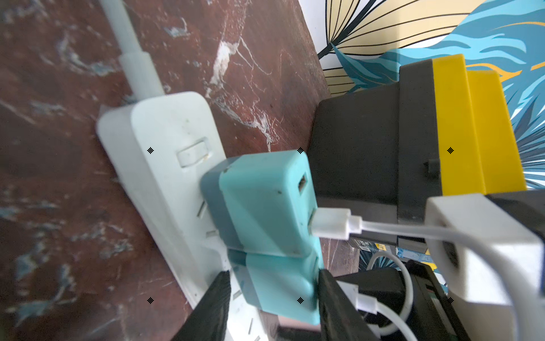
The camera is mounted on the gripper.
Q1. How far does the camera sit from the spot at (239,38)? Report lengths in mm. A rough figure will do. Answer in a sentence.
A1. From the lens, the spot at (239,38) is about 149 mm away.

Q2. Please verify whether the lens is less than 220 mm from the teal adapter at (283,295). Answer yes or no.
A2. yes

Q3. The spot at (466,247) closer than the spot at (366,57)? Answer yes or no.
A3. yes

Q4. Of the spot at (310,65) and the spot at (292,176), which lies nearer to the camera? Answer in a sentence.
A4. Weighing the spot at (310,65) against the spot at (292,176) for camera distance, the nearer is the spot at (292,176).

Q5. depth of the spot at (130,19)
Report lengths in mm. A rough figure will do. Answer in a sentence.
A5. The spot at (130,19) is at a depth of 89 mm.

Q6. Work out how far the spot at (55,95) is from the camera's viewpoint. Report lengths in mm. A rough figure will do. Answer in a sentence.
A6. From the viewpoint of this photo, the spot at (55,95) is 70 mm away.

